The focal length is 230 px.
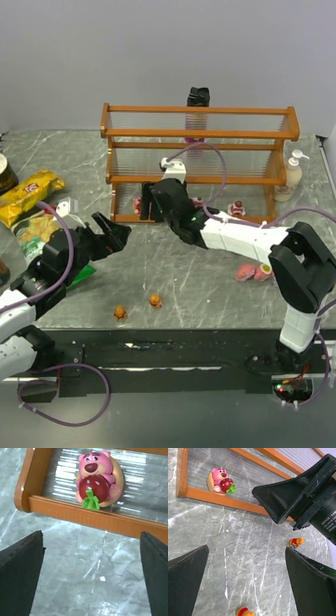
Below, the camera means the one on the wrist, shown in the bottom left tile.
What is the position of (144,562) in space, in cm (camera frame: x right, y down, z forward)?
(3.6, 1.8, 13.6)

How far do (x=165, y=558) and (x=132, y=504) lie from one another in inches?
6.67

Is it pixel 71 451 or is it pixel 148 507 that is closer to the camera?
pixel 148 507

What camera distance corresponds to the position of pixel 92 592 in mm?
269

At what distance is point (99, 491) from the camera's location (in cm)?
22.3

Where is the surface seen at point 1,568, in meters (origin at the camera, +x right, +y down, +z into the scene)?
(-0.032, 0.014, 0.092)

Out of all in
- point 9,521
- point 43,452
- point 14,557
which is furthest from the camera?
point 9,521

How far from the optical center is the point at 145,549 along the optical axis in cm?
13.3

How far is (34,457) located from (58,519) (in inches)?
3.15

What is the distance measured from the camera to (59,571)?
0.284 meters

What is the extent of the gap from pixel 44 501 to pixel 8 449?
0.119m

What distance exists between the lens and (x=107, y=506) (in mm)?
267

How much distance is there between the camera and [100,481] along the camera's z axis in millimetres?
223

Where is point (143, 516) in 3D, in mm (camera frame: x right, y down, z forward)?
(68, -18, 254)

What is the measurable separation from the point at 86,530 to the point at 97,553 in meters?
0.031

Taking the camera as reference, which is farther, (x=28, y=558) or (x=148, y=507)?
(x=148, y=507)

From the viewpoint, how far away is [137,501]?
0.257 meters

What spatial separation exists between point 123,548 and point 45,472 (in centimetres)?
13.9

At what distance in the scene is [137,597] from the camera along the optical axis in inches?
9.92

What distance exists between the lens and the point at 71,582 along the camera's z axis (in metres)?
0.278

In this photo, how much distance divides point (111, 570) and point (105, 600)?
0.112 feet

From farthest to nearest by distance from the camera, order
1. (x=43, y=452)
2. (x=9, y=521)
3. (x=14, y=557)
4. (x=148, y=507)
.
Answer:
(x=9, y=521) → (x=43, y=452) → (x=148, y=507) → (x=14, y=557)
